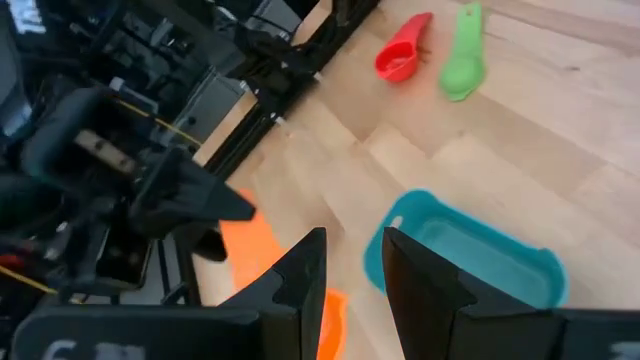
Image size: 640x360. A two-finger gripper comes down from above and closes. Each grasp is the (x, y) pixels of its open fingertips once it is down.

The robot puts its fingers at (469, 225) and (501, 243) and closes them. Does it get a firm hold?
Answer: No

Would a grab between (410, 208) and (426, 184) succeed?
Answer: No

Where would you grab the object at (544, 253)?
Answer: [[477, 249], [492, 218]]

